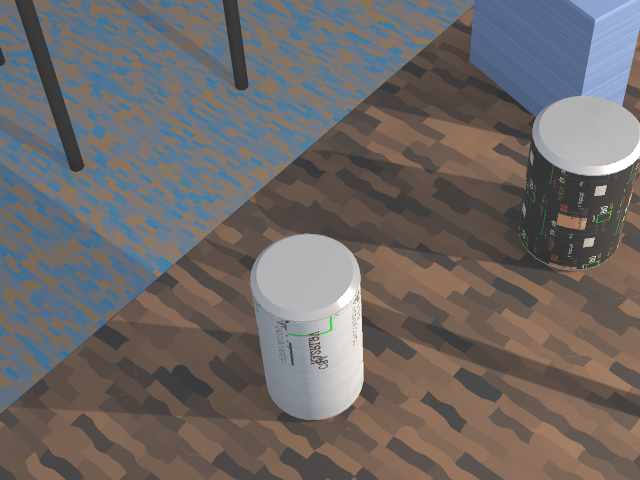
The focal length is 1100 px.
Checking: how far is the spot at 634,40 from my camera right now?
32.4 inches
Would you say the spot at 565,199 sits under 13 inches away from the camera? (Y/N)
N
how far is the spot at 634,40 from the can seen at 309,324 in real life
14.2 inches
